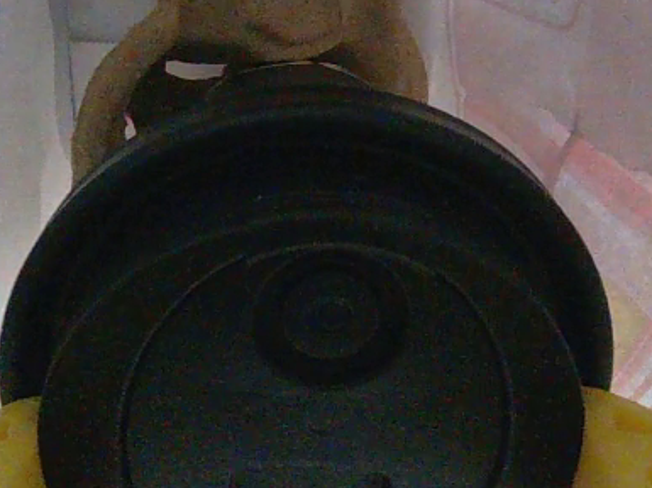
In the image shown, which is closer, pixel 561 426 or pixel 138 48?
pixel 561 426

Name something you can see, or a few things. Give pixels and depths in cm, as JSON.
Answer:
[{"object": "coffee cup", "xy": [305, 341], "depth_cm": 7.4}]

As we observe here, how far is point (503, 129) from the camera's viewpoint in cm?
21.9

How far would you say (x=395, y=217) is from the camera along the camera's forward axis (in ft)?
0.220

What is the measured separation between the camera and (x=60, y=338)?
0.241 feet

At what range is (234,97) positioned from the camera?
0.254 ft

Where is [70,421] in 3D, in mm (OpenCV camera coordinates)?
(-29, 20, 75)

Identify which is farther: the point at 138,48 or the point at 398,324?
the point at 138,48

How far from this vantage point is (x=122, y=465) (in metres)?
0.081

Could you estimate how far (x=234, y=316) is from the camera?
2.84 inches

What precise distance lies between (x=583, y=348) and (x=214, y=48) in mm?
70

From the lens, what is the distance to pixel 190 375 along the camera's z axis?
0.244 ft

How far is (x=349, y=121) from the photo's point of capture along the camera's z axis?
7.4cm

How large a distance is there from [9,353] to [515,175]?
6.6 cm

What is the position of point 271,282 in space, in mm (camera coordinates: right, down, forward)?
(-6, 4, 70)

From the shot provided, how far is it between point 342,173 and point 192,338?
0.96 inches

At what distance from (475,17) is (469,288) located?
0.154m
